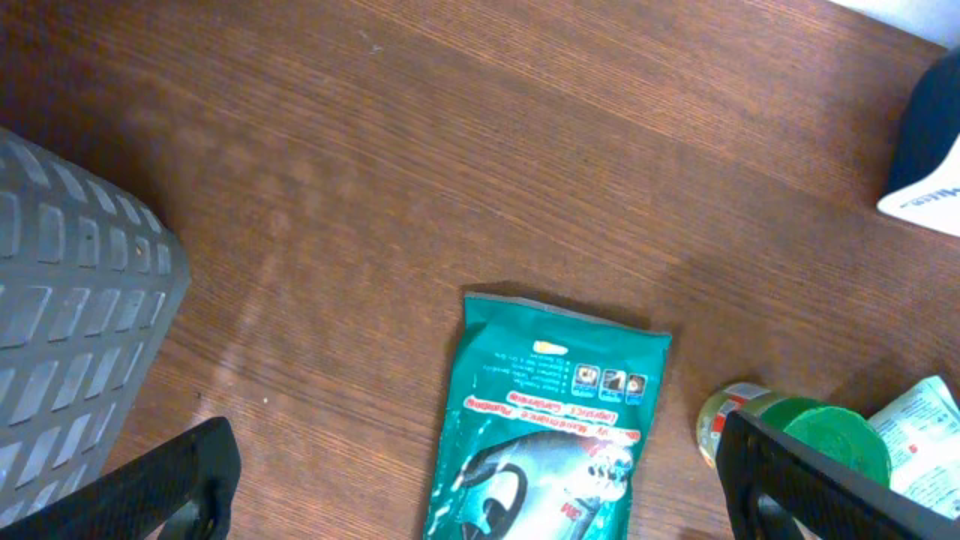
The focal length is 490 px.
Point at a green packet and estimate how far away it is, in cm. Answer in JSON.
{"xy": [558, 369], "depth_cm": 31.2}
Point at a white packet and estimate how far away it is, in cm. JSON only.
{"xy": [918, 422], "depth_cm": 31.6}
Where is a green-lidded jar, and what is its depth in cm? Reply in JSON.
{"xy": [821, 425], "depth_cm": 25.6}
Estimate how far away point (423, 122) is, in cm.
34.8
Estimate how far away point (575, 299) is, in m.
0.341
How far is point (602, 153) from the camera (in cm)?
35.2
